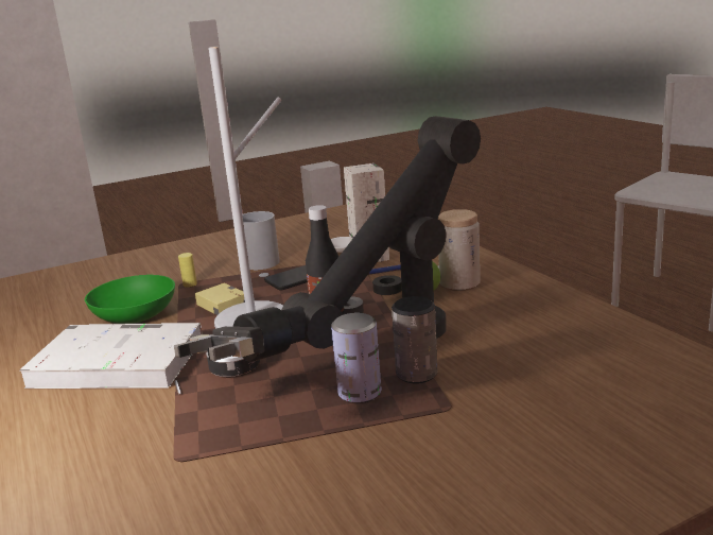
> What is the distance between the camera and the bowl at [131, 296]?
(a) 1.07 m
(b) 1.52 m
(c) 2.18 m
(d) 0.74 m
(b)
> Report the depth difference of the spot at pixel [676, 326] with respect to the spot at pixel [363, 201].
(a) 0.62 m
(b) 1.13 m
(b)
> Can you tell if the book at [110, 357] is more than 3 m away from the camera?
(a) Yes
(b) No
(b)
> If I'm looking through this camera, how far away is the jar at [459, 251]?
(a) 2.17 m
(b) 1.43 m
(b)
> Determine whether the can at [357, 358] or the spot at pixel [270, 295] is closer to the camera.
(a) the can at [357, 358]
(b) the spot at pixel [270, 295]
(a)
